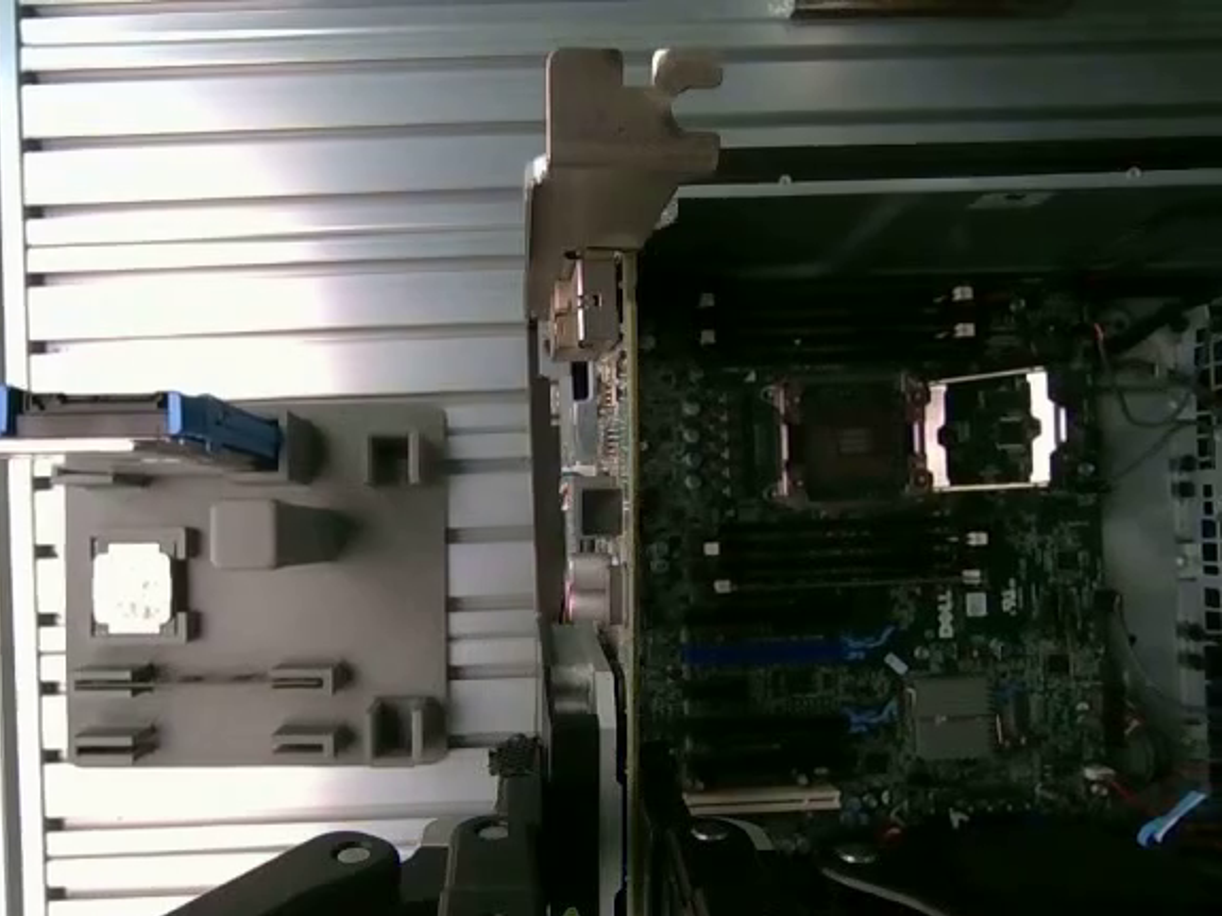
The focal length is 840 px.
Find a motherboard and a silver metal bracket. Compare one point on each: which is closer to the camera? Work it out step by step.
Motherboard: at (870, 636), depth ≈ 46.7 cm
Silver metal bracket: at (619, 158), depth ≈ 12.0 cm
Depths: 12.0 < 46.7
Closer: silver metal bracket
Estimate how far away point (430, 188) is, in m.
0.489
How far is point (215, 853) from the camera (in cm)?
48.5
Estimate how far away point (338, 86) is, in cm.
49.0
